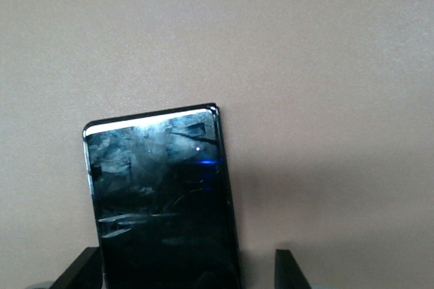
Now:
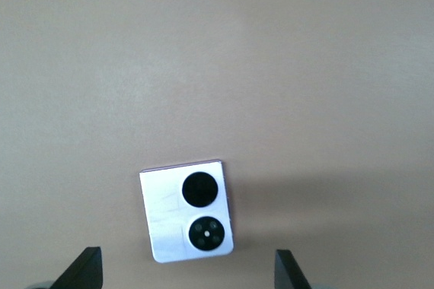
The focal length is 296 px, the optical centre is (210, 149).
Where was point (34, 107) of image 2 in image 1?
out of view
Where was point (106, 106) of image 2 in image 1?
[0, 71]
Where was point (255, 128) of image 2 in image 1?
[257, 83]
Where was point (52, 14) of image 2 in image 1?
out of view
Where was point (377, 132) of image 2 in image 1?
out of view
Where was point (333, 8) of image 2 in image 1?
out of view
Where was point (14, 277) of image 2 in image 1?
out of view
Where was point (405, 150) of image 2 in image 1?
out of view
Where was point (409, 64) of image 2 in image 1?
out of view
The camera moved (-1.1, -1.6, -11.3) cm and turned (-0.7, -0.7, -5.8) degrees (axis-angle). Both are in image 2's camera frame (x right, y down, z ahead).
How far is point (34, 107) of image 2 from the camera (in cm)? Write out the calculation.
Same point in image 1: out of view, so can't triangulate
Depth ≈ 27.4 cm
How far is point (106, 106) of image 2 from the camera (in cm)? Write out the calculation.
Same point in image 1: (0, 71)
Lens distortion: small
Without the rotation = (0, 71) rotated by (0.7, 0.7, 5.8) degrees = (14, 47)
Shift in x = 14 - 106 = -92 px
Pixels from centre = 14 - 210 = -196 px
Depth = (focal length * move right - pixels from centre * move ahead) / shift = (296 * (-1.1) - (-196) * (-11.3)) / (-92) = (-325.6 - 2214.8) / (-92) = -2540.4 / (-92) = 27.6 cm
